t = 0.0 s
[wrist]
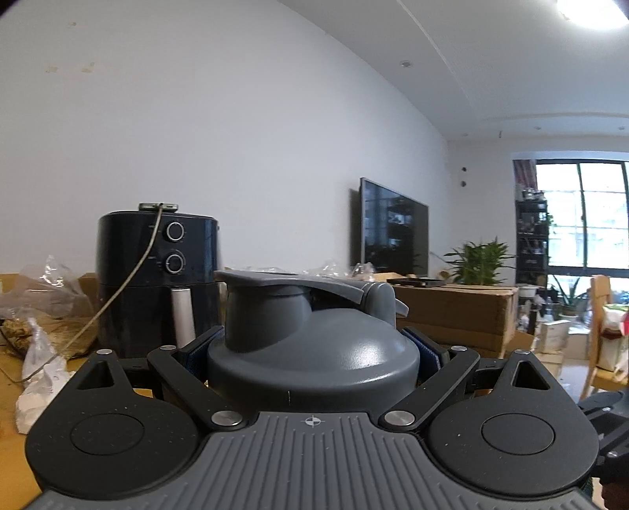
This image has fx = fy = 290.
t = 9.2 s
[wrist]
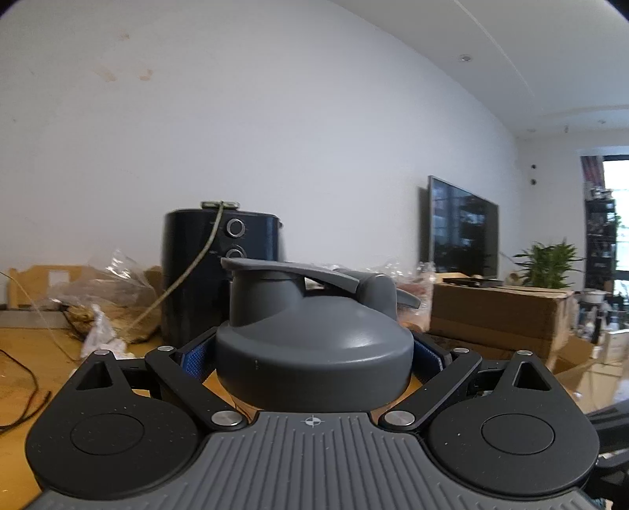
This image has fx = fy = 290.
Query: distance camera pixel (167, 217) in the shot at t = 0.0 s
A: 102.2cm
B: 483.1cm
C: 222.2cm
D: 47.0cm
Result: D
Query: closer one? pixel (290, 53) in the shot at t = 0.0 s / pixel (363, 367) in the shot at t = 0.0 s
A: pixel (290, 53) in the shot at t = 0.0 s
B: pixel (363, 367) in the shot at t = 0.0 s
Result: B
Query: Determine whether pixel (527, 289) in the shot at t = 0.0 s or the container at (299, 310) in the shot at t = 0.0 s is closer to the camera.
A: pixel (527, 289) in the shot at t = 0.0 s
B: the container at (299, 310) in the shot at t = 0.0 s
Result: B
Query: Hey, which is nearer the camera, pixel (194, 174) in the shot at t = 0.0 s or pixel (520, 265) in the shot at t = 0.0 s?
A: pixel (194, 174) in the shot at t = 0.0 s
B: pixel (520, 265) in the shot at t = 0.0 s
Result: A
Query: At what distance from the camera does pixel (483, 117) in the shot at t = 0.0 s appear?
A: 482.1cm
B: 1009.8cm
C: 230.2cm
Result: C
